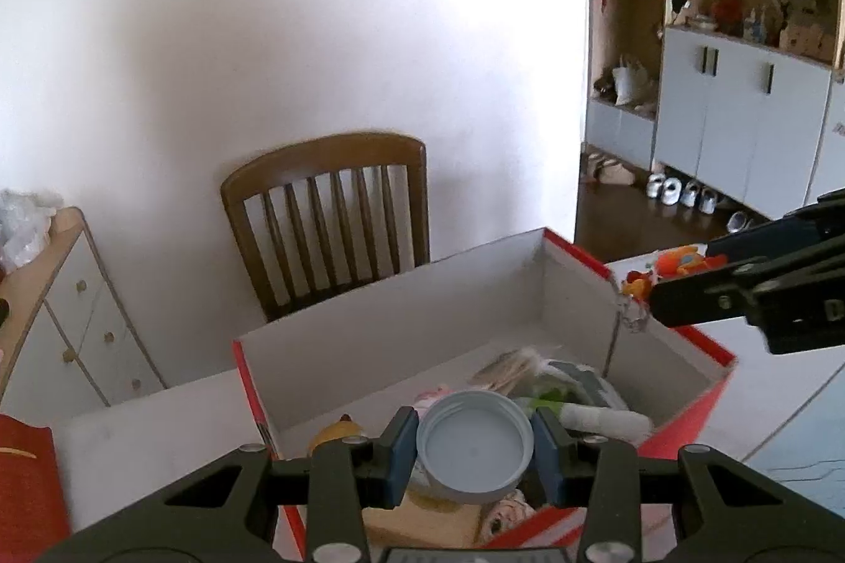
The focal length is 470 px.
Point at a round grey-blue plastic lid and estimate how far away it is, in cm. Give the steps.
Location: (476, 449)
Opposite edges: (465, 504), (483, 389)
Size in pixels = √((483 − 465)² + (504 − 389)²) = 116 px
Actual size ≈ 3.8 cm
Depth = focal length × actual size / size in pixels = 470 × 3.8 / 116 = 15.4 cm
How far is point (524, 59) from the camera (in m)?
1.03
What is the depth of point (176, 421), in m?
0.37
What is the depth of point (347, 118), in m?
0.93
